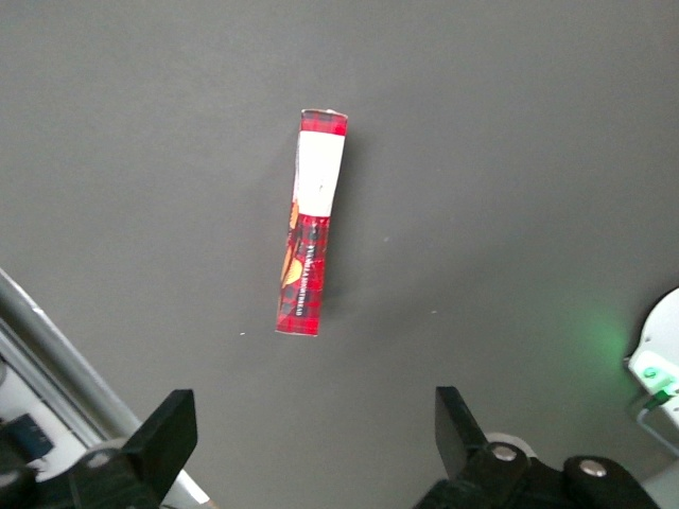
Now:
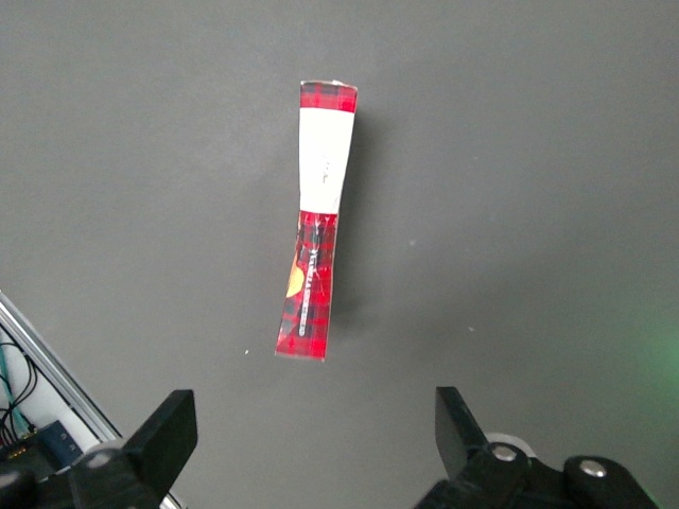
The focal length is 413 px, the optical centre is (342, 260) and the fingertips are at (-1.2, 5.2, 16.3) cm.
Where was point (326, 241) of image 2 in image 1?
[320, 239]
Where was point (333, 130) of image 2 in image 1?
[327, 150]
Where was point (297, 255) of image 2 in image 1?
[292, 249]
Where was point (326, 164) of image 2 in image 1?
[321, 177]
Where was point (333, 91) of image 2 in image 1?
[328, 118]
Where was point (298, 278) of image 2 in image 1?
[297, 268]
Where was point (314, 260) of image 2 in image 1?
[311, 254]
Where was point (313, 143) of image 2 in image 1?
[311, 160]
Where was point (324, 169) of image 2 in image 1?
[319, 180]
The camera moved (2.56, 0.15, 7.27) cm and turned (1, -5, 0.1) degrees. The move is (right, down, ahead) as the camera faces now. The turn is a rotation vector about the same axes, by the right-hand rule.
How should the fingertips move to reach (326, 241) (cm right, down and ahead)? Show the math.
In image 1: (320, 239)
Lens distortion: small
Without the rotation = (320, 239) rotated by (-1, 5, -0.1) degrees = (356, 246)
Shift in x = 356 - 326 = 30 px
Pixels from centre = 356 - 342 = 14 px
Depth = (focal length * move right - pixels from centre * move ahead) / shift = (413 * 2.56 - 14 * 7.27) / 30 = (1057.28 - 101.78) / 30 = 955.5 / 30 = 31.9 cm
Right of the camera = (x - centre x) * depth / focal length = (326 - 342) * 31.9 / 413 = -1.2 cm
Down from the camera = (y - centre y) * depth / focal length = (241 - 260) * 31.9 / 413 = -1.5 cm
Offset = (right, down, depth) - fingertips = (-1.2, -1.5, 31.9) - (-1.2, 5.2, 16.3) = (0.0, -6.7, 15.6) cm
Between the fingers? no
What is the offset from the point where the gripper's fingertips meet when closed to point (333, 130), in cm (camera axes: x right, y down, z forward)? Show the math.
In image 1: (327, 150)
Lens distortion: small
Without the rotation = (327, 150) rotated by (-1, 5, -0.1) degrees = (363, 158)
Shift in x = 363 - 333 = 30 px
Pixels from centre = 363 - 342 = 21 px
Depth = (focal length * move right - pixels from centre * move ahead) / shift = (413 * 2.56 - 21 * 7.27) / 30 = (1057.28 - 152.67) / 30 = 904.61 / 30 = 30.2 cm
Right of the camera = (x - centre x) * depth / focal length = (333 - 342) * 30.2 / 413 = -0.7 cm
Down from the camera = (y - centre y) * depth / focal length = (130 - 260) * 30.2 / 413 = -9.5 cm
Offset = (right, down, depth) - fingertips = (-0.7, -9.5, 30.2) - (-1.2, 5.2, 16.3) = (0.5, -14.7, 13.9) cm
Between the fingers? no
